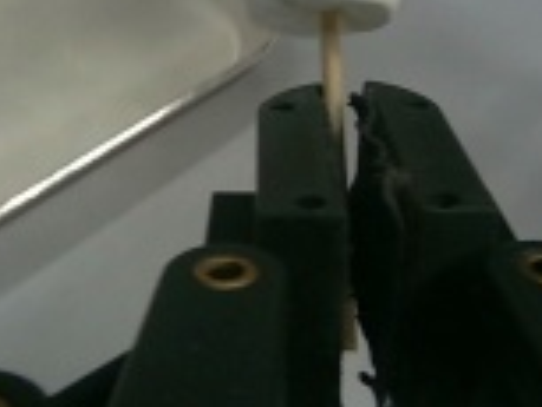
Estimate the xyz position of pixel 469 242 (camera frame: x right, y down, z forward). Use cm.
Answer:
(2.0, 0.4, 7.7)

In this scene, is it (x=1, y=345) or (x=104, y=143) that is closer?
(x=1, y=345)

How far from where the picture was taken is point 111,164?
20.4 cm

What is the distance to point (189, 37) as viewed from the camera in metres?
0.234

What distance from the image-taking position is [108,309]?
18.3 cm

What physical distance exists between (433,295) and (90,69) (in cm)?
16.3

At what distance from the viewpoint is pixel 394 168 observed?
86 mm

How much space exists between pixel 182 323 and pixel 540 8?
0.888ft

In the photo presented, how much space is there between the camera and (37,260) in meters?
0.184

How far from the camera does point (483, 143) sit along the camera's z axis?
24.6 centimetres

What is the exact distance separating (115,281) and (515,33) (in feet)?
0.588

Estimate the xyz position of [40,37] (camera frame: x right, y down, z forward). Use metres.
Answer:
(-0.067, -0.048, 0.219)

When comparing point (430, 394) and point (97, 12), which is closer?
point (430, 394)

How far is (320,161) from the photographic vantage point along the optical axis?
90 mm

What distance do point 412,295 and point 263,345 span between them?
2.1cm

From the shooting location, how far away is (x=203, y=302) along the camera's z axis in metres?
0.068

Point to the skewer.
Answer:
[331, 61]

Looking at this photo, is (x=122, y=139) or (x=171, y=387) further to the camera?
(x=122, y=139)
